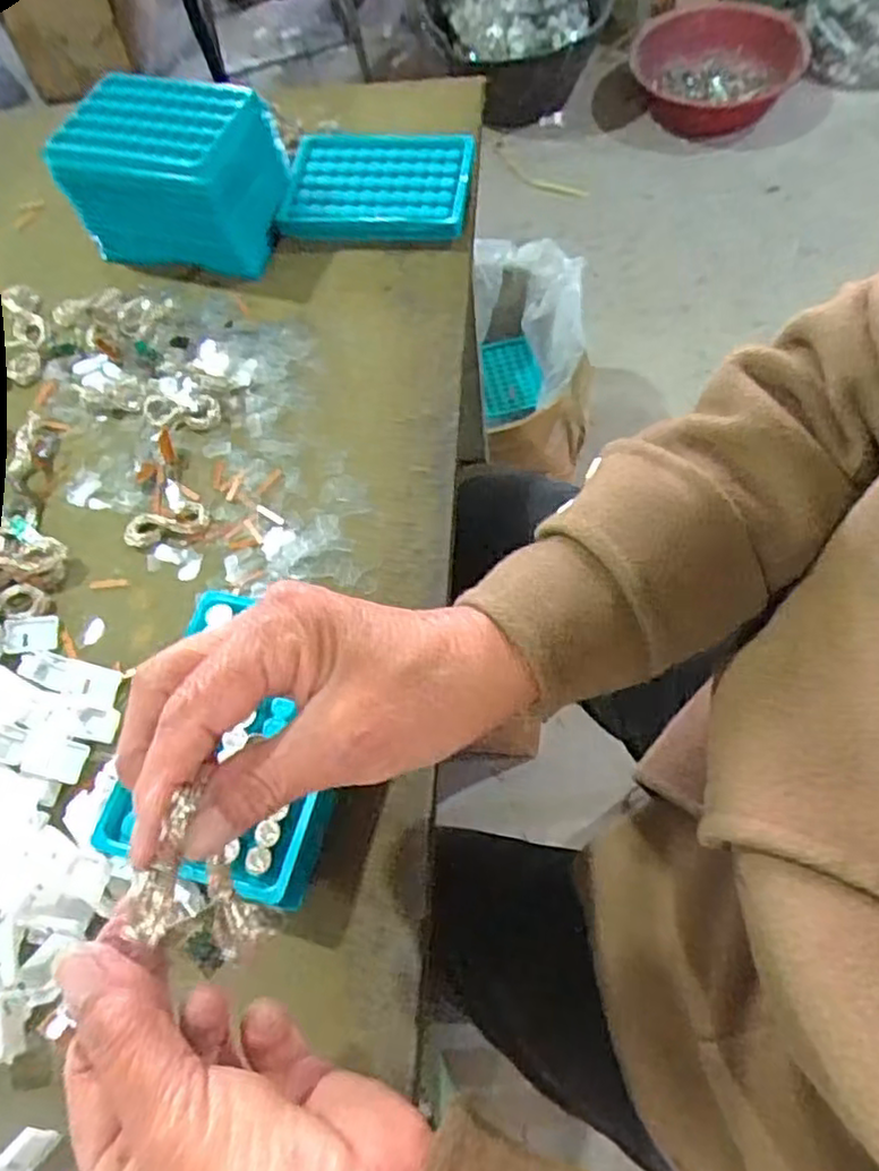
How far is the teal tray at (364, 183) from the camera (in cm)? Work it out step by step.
Edge pixels: (287, 189), (470, 190)
Physical size ≈ 13.2 cm
Size in the image = √((470 - 287)² + (190 - 189)²) = 183 px
Focal length ≈ 750 px
Distance = focal length × physical size / size in the image = 750 × 13.2 / 183 = 54.1 cm
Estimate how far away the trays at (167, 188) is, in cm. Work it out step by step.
Edge pixels: (42, 157), (288, 158)
Physical size ≈ 17.1 cm
Size in the image = √((288 - 42)² + (158 - 157)²) = 246 px
Distance = focal length × physical size / size in the image = 750 × 17.1 / 246 = 52.1 cm
